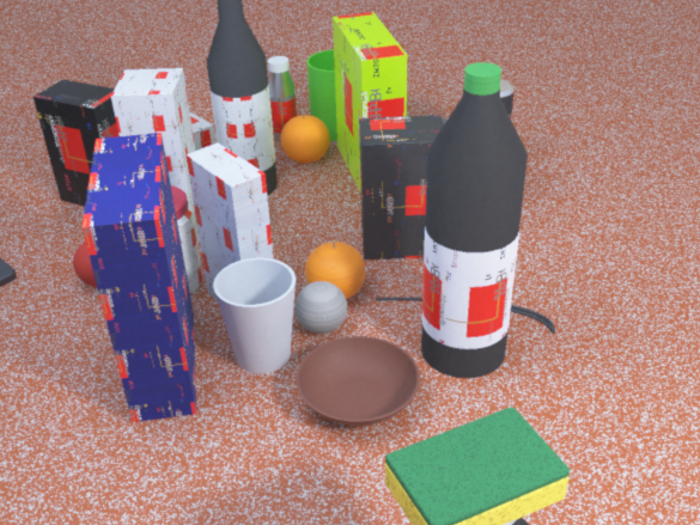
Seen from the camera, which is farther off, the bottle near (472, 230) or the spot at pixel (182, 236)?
spot at pixel (182, 236)
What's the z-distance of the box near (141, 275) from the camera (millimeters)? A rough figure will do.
726
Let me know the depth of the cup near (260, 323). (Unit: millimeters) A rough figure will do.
825
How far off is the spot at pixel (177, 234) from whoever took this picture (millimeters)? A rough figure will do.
868
